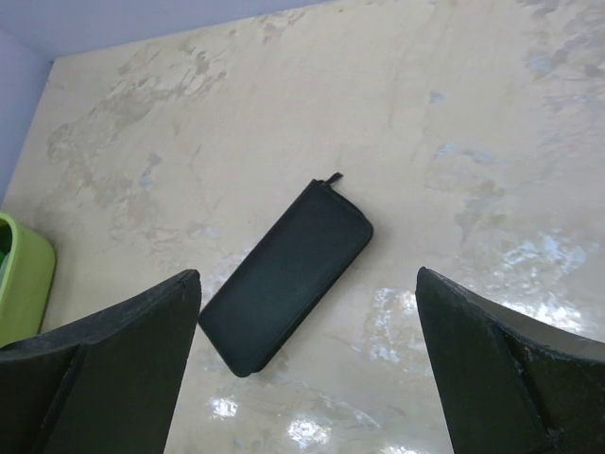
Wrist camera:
Input: how far away is pixel x=114, y=88 from the camera in this shot
Output: Depth: 665 mm.
Input: Using depth, how far is pixel x=456, y=163 from pixel x=114, y=88?
Output: Around 603 mm, point to point.
Input: quick check: pixel x=250, y=264 or pixel x=369, y=19 closer to cam?
Output: Pixel x=250, y=264 is nearer.
Input: what's the gap in depth from pixel x=567, y=230 to pixel x=456, y=163
Output: 56 mm.
Input: Estimate depth: pixel x=377, y=225.
Output: 418 mm from the camera.
Input: How far off is pixel x=537, y=128 from whoever took this picture?
Output: Close to 385 mm.
Input: What is the true 3D distance from pixel x=369, y=19 to pixel x=537, y=128?
Output: approx 268 mm
